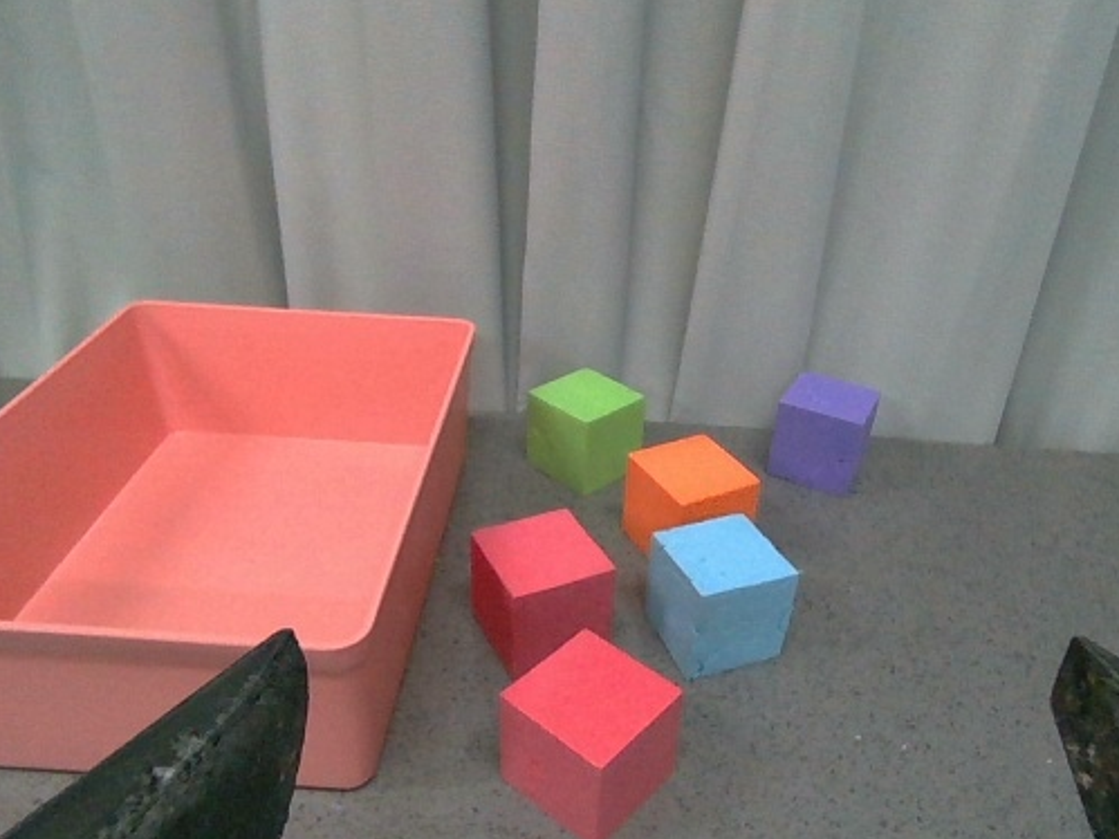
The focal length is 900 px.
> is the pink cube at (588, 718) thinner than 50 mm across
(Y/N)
N
